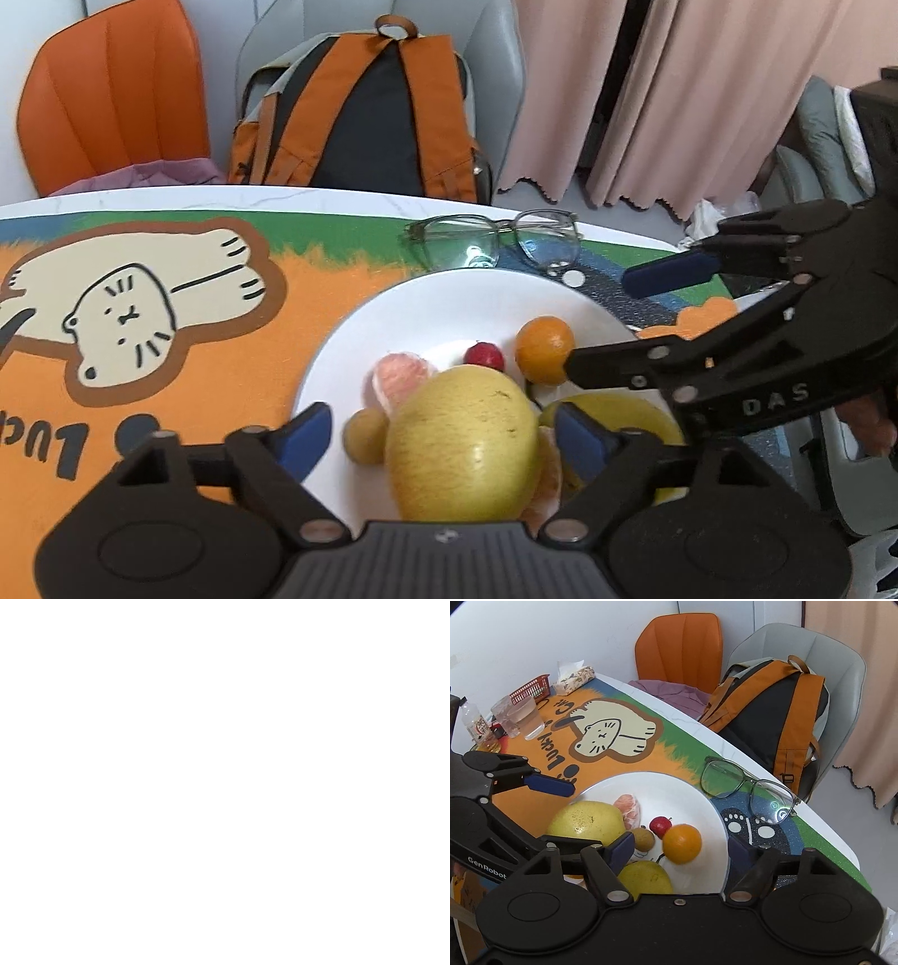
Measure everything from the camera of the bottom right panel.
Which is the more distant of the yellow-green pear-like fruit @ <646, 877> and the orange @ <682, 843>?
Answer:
the orange
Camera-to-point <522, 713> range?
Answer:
390 millimetres
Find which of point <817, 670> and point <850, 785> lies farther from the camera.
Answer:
point <850, 785>
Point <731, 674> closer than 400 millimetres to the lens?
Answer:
no
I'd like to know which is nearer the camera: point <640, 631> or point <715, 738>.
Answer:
point <715, 738>
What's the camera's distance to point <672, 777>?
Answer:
242 millimetres
